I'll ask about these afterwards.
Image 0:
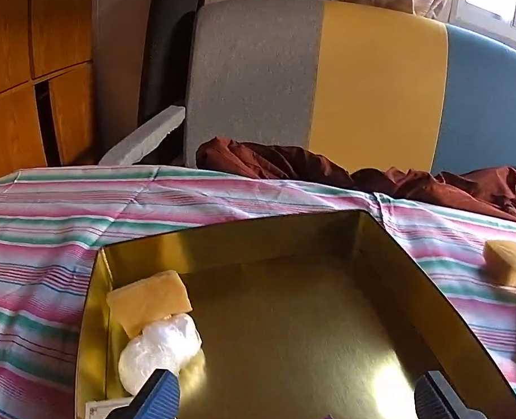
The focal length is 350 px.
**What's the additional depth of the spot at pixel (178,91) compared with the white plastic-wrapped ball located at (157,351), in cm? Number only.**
85.8

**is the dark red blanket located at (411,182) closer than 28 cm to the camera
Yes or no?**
No.

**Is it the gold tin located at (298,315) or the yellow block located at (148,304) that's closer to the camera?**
yellow block

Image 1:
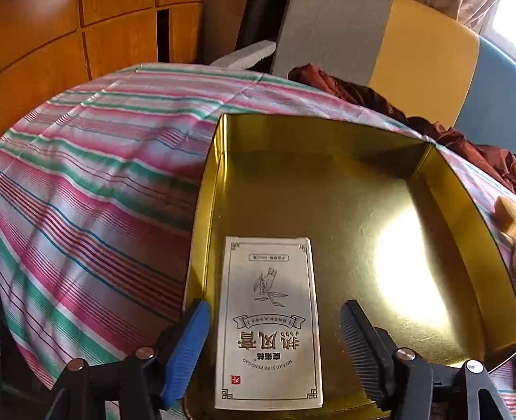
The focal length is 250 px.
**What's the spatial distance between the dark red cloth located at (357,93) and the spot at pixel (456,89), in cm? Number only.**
55.7

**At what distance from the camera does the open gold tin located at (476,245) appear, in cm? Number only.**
19.1

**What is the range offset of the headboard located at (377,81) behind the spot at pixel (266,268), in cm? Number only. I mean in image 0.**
55.9

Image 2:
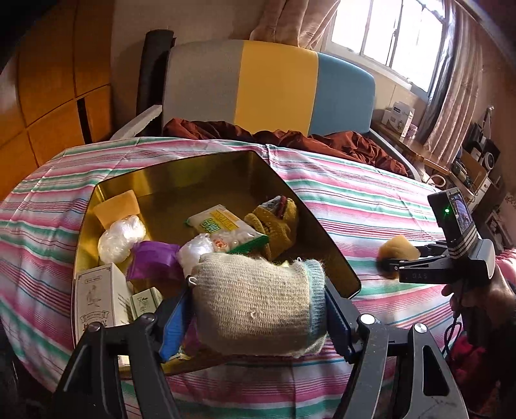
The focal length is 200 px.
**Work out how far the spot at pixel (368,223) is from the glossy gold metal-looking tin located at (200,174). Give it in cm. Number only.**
30.9

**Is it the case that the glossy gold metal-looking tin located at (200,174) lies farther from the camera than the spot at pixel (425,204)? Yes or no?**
No.

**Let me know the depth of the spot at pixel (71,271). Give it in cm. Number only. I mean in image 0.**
35.2

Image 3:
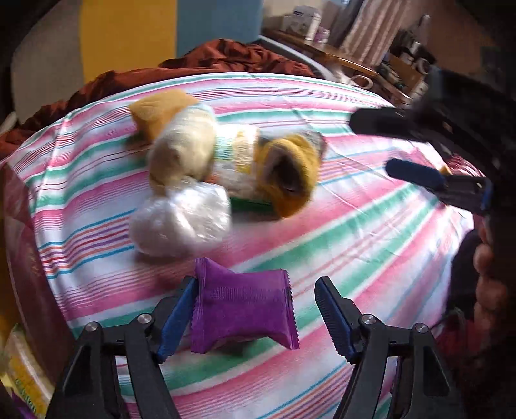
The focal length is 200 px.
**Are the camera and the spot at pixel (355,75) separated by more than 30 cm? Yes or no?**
Yes.

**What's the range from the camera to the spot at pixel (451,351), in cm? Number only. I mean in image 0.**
22.9

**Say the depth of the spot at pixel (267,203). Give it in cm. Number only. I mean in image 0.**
46.8

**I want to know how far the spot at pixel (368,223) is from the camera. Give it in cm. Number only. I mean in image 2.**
32.1

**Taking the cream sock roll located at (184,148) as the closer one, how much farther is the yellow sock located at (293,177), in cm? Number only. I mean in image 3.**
2.6

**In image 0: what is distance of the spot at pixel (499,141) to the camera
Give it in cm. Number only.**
89.2

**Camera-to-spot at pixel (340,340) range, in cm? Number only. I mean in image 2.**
6.9

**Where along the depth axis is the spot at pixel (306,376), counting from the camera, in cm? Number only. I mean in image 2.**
14.8

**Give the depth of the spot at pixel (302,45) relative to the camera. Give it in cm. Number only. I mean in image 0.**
92.0

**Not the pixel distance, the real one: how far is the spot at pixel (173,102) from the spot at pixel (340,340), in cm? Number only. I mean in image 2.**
106.9

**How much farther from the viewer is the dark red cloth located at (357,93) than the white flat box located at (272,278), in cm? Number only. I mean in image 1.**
37.8

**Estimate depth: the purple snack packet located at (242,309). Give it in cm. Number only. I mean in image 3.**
9.8

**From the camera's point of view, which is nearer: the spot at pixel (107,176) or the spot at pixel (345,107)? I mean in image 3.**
spot at pixel (107,176)

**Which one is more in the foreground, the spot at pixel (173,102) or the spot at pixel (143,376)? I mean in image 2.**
spot at pixel (143,376)

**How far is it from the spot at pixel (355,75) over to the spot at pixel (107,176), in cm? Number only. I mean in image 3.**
121.5

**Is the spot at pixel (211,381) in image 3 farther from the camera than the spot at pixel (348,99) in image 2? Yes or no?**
No.

